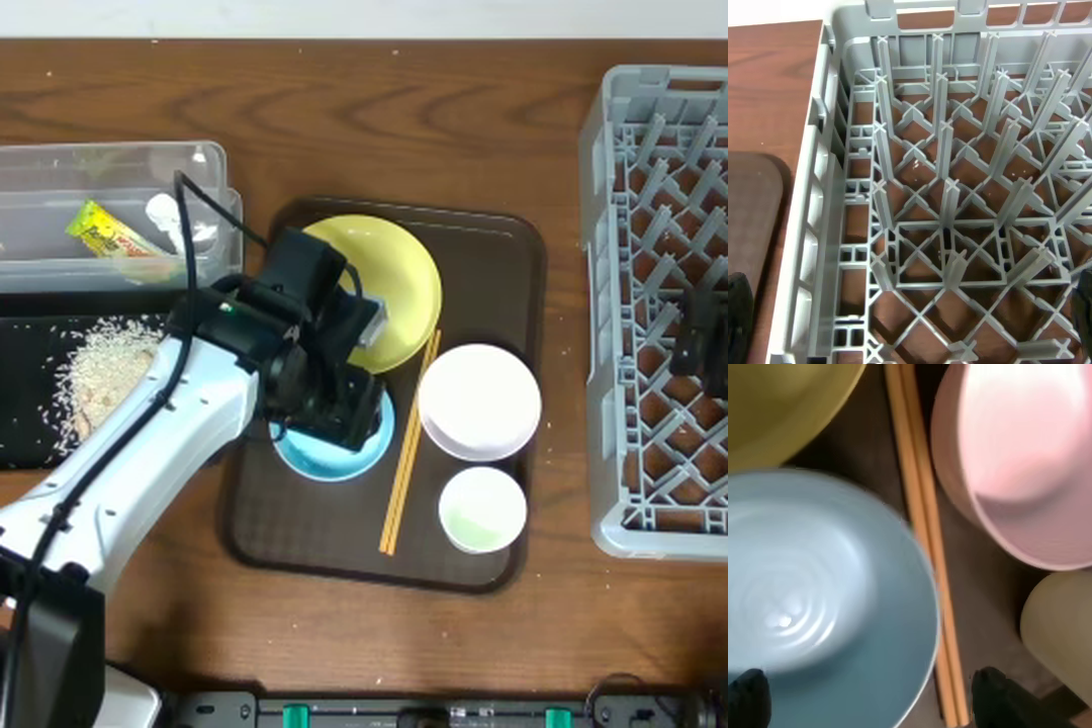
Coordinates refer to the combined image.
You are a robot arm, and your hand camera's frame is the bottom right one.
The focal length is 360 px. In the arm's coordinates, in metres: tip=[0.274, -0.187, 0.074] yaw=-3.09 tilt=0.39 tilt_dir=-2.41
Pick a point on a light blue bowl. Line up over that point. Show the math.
Light blue bowl: at (758, 604)
Spot straight below the gripper: (815, 596)
Error right in the picture ≈ -0.027 m
Error up in the picture ≈ -0.003 m
Picture right, in the arm's axes = (cos(yaw), sin(yaw)) = (cos(-3.09), sin(-3.09)) = (-0.999, -0.052)
Picture up, in the arm's axes = (-sin(yaw), cos(yaw)) = (0.052, -0.999)
Move = error right · picture right + error up · picture up = -0.027 · (-0.999, -0.052) + (-0.003) · (0.052, -0.999) = (0.027, 0.004) m
Target = tip + move = (0.274, -0.187) + (0.027, 0.004) = (0.301, -0.183) m
Length of the move = √(0.027² + 0.004²) = 0.027 m
Lined up already (within 0.02 m)? 0.027 ≥ 0.02, so no
